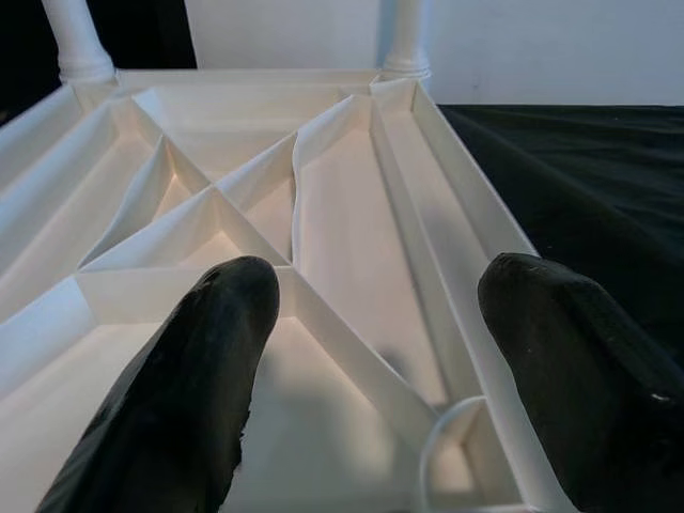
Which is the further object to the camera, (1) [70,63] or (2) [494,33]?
(2) [494,33]

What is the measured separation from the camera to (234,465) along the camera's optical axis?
7.6cm

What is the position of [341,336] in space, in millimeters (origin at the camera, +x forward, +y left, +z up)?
(175, 2, -32)

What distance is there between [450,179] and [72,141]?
10.21 inches

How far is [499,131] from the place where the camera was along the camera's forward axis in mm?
420

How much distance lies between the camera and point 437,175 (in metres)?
0.293

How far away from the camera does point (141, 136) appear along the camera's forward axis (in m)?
0.330

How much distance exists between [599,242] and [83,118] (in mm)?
400

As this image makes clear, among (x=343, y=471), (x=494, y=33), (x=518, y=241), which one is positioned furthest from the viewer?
(x=494, y=33)

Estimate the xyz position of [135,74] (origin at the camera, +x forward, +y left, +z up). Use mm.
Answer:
(381, 186, 160)

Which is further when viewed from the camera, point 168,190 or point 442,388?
point 168,190

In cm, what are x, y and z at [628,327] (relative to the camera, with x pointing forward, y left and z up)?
(6.5, -4.3, -1.1)

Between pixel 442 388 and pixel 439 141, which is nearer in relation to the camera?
pixel 442 388

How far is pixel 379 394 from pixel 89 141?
0.280 meters

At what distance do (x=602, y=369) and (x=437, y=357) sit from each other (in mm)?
112

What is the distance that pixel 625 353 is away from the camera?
6.1 cm

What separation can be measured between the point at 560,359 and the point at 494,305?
28 millimetres

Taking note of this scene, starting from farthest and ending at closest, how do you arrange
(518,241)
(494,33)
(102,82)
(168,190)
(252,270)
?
(494,33) → (102,82) → (168,190) → (518,241) → (252,270)

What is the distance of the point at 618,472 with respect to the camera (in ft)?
0.197

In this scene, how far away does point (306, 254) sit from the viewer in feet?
0.741

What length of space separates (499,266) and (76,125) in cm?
33.1

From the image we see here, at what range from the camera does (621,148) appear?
409 mm

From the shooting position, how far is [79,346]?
17.8 centimetres
